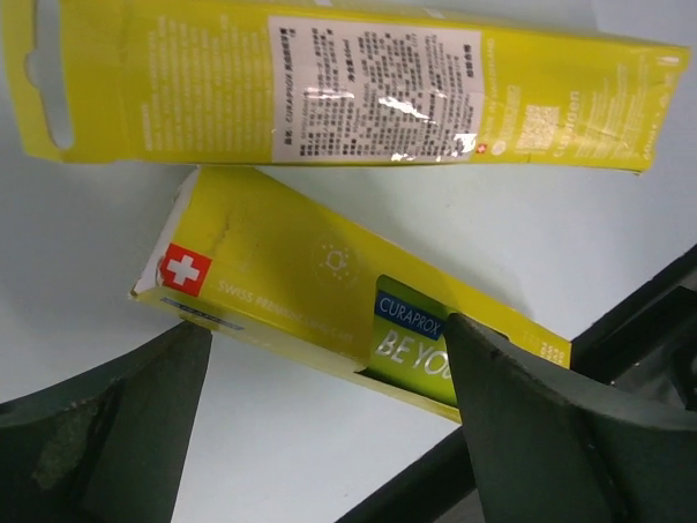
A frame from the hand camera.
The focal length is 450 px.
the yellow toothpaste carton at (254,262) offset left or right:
1.7 cm to the left
